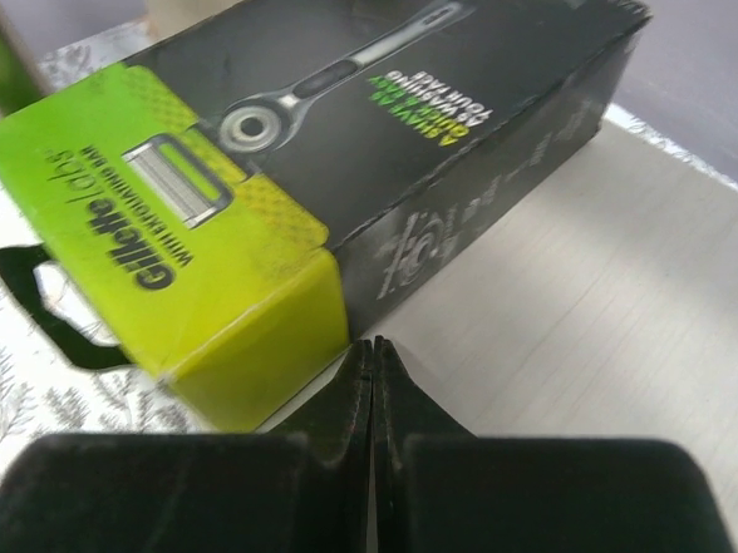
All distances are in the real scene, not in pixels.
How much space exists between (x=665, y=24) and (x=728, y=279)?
18.4 centimetres

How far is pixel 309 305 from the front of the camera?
11.7 centimetres

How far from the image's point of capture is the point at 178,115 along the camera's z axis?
136 mm

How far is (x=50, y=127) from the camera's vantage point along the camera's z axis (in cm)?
13.4

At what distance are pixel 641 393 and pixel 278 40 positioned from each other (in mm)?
154

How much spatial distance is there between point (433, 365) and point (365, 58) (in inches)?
3.73

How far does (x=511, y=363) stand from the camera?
152 millimetres

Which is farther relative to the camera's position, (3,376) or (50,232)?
(3,376)

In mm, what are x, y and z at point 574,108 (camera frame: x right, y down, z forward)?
(68, -55, 161)

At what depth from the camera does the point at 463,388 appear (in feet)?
0.49

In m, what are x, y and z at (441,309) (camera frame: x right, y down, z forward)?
(0.024, 0.011, 0.163)

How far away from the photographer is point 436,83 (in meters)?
0.14

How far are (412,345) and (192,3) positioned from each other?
0.24m

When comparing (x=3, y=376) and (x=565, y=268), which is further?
(x=3, y=376)

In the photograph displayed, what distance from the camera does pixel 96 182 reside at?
0.12 metres

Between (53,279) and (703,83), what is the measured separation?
1.191 feet

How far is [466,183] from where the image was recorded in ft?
0.45

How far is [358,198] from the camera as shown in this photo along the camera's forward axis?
0.12m

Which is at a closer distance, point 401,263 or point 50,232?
point 50,232

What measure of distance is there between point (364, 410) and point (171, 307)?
47 millimetres

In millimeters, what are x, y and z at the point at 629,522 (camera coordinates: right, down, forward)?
(16, 15, 30)

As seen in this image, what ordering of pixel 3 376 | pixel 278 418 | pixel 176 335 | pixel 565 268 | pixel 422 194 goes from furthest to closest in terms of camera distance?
pixel 3 376 > pixel 565 268 > pixel 278 418 > pixel 422 194 > pixel 176 335

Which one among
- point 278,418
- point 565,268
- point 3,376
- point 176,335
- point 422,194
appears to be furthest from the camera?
point 3,376
